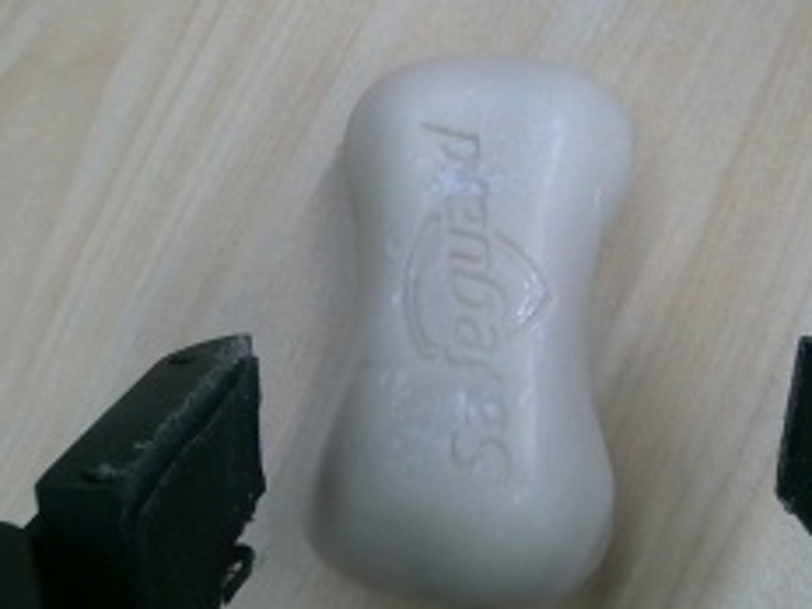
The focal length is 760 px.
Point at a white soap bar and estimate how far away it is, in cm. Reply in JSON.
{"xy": [463, 502], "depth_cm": 11.1}
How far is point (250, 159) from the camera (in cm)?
15.8
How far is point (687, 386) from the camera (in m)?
0.141
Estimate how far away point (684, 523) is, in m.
0.136
